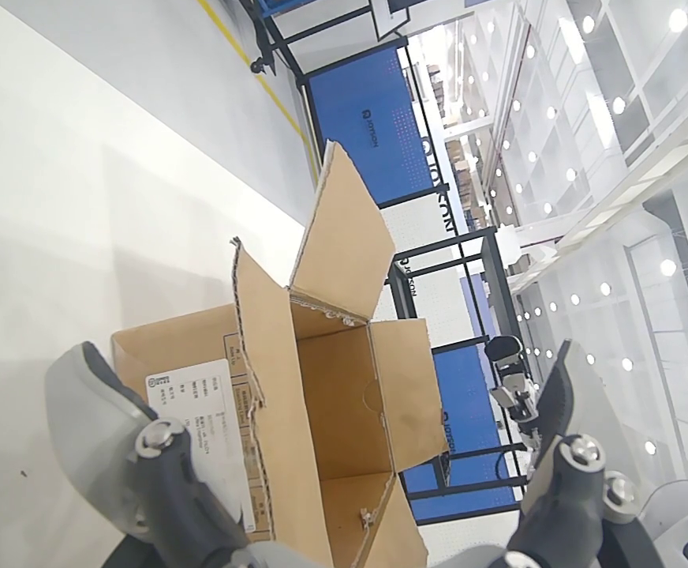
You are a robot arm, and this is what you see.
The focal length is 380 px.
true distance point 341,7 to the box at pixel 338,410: 3.75 metres.
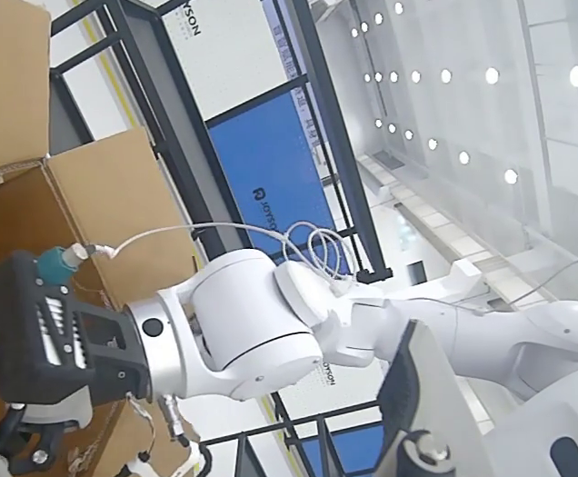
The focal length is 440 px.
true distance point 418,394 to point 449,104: 6.66 metres.
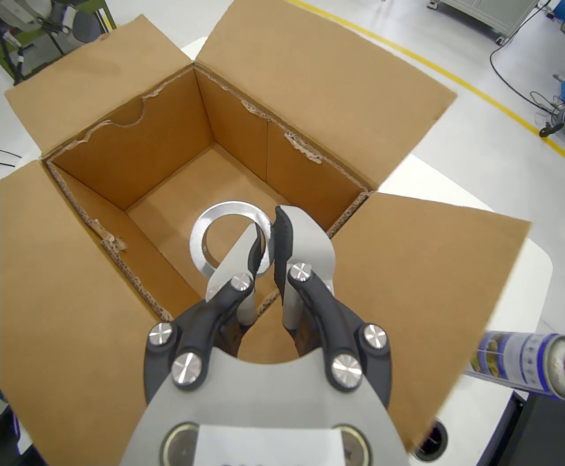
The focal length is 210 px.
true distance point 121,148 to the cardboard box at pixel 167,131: 0.07 metres.
